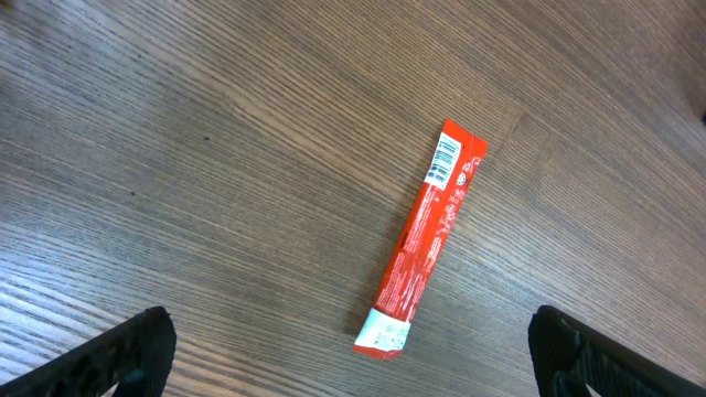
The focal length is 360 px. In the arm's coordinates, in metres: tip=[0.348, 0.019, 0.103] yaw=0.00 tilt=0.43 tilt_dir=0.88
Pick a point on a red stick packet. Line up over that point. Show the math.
Red stick packet: at (461, 148)
Spot straight below the gripper: (295, 230)
Error right in the image ≈ 0.105 m
Error up in the image ≈ 0.049 m
Image right, in the arm's axes = (cos(yaw), sin(yaw)) = (cos(0.00), sin(0.00)) = (1.000, 0.000)
Image up, in the arm's axes = (-sin(yaw), cos(yaw)) = (0.000, 1.000)
Move = error right · image right + error up · image up = 0.105 · (1.000, 0.000) + 0.049 · (0.000, 1.000) = (0.105, 0.049) m
Goal = tip + move = (0.348, 0.019) + (0.105, 0.049) = (0.453, 0.068) m
Length of the move = √(0.105² + 0.049²) = 0.116 m
Lined up to begin with (within 0.02 m)? 0.116 ≥ 0.02, so no
